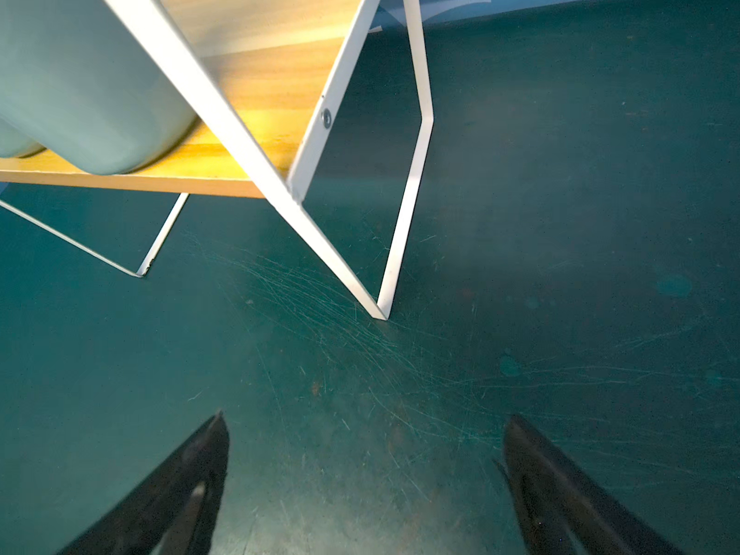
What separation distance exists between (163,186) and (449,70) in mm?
339

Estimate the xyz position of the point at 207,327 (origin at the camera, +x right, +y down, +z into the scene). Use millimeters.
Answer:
(-156, 44, 293)

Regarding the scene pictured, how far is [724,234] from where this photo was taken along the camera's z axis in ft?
0.723

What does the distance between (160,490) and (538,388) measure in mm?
211

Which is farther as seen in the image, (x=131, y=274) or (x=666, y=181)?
(x=131, y=274)

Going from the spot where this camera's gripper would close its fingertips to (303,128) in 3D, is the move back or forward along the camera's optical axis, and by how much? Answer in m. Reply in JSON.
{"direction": "forward", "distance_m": 0.028}

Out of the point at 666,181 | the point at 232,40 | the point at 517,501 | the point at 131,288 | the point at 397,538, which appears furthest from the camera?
the point at 131,288

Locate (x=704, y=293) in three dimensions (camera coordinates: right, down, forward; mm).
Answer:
(216, 10, 210)

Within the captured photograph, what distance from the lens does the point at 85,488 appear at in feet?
0.839

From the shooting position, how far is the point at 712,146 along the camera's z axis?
9.69 inches

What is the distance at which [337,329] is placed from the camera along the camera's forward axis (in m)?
0.261

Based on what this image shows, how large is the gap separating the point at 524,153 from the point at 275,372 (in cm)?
28.4

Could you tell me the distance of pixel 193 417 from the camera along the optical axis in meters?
0.259

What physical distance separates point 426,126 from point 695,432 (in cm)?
29.7

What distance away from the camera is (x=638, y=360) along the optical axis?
0.669 feet

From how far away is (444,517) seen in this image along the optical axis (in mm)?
195

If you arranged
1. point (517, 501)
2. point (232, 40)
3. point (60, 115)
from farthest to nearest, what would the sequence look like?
1. point (232, 40)
2. point (60, 115)
3. point (517, 501)

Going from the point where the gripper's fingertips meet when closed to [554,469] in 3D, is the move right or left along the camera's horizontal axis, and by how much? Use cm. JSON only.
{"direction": "right", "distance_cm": 4.8}

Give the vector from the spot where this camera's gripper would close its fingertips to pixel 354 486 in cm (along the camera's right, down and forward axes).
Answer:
(-0.7, 8.2, 11.5)

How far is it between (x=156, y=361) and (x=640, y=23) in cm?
56.7

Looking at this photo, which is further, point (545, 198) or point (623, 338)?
point (545, 198)

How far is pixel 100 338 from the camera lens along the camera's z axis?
12.58 inches

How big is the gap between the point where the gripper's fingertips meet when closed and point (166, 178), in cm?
13.3

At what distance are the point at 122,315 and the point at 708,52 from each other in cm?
61.3

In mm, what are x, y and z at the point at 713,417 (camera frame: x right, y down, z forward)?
(193, 73, 185)

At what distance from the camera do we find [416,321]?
0.812 ft

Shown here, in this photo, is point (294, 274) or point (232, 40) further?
point (294, 274)
